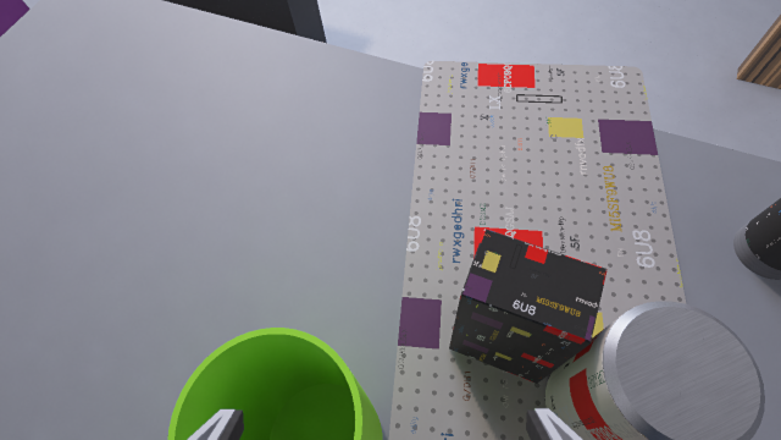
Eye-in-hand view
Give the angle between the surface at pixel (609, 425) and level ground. Approximately 90 degrees.
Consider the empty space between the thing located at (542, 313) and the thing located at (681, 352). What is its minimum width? Approximately 0.006m.
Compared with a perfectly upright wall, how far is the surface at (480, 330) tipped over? Approximately 0 degrees.
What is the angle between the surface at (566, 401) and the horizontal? Approximately 90 degrees.
